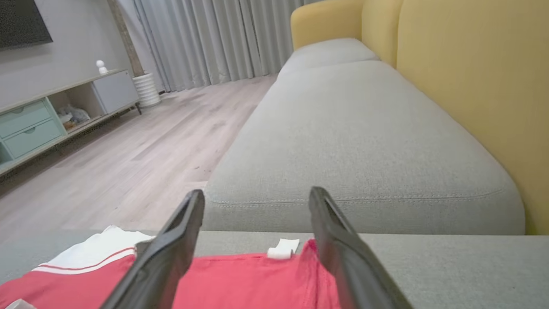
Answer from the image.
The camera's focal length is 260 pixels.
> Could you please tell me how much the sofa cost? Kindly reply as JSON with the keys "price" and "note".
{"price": null, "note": "The price of the sofa cannot be told from a photo."}
> Could you estimate how far the spot at (x=309, y=79) is from the camera (m)? Digits only.
1.103
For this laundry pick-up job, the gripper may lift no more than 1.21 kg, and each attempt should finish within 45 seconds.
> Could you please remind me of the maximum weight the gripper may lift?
The gripper may lift no more than 1.21 kg.
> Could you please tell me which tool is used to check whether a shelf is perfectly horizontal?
A spirit level
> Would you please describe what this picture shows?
Two dark gripper fingers are positioned over a red and white garment on a sofa, with a living room behind that has a wooden-look floor, curtains and a low cabinet.
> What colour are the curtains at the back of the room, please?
Grey
